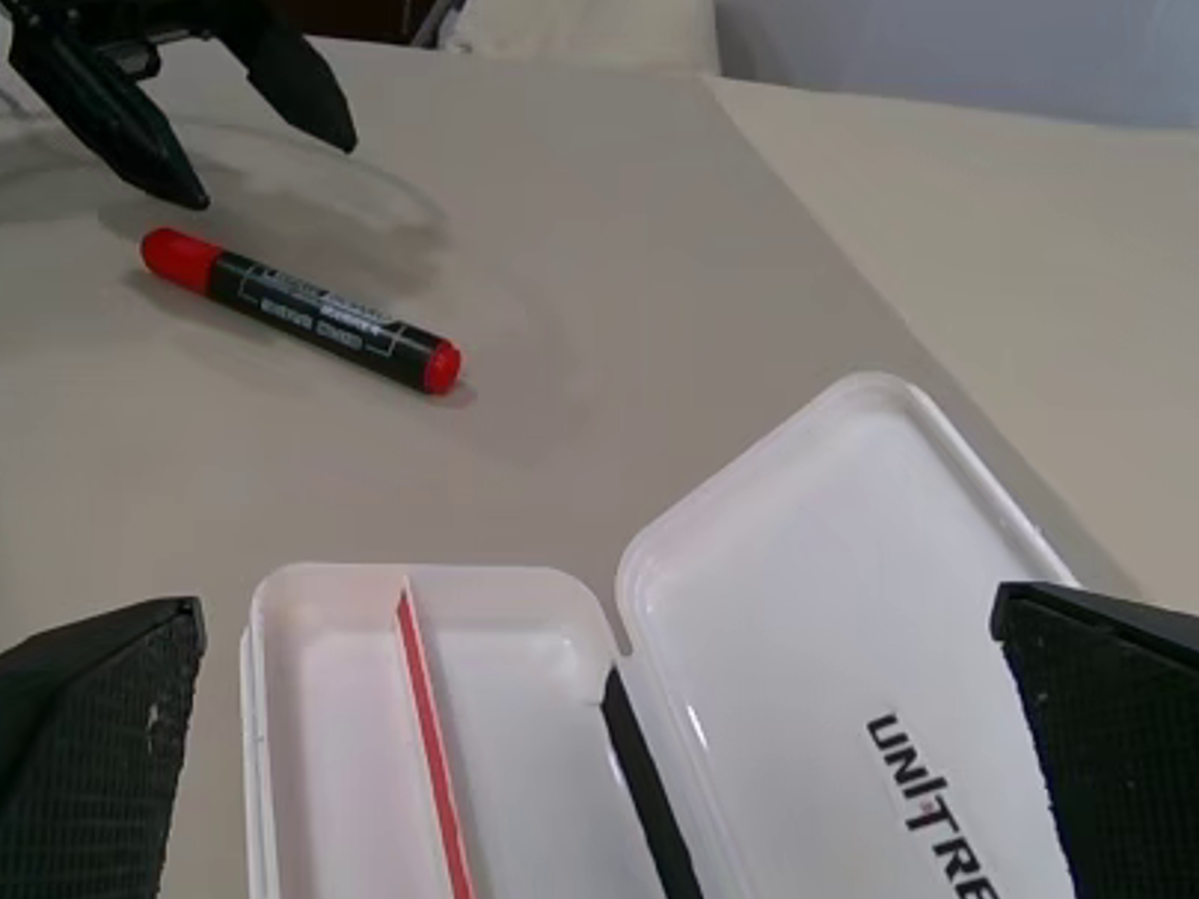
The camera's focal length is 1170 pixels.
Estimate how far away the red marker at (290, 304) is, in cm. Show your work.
Physical span ≈ 11.7 cm
Endpoints: (143, 241), (454, 375)
Span in pixels = √((454 - 143)² + (375 - 241)²) = 339 px
Distance from the camera = focal length × physical span / span in pixels = 1170 × 11.7 / 339 = 40.4 cm
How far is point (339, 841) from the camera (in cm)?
24.4
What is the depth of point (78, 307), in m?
0.390
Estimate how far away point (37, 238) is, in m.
0.418
